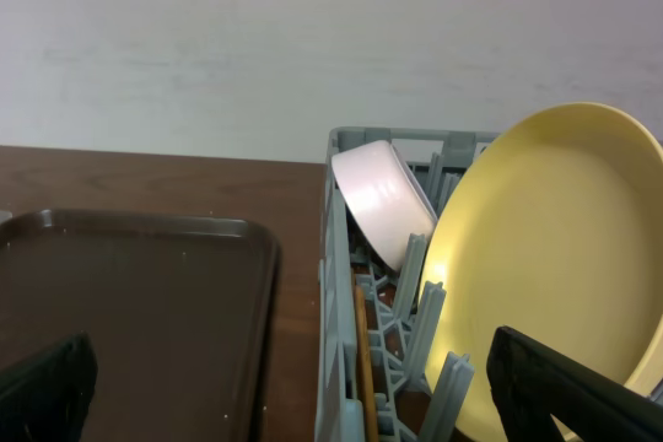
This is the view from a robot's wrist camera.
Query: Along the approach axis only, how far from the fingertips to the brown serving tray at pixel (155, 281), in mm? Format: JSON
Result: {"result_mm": 237}
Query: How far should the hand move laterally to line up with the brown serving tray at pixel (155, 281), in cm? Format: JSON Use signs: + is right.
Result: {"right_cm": -12.0}
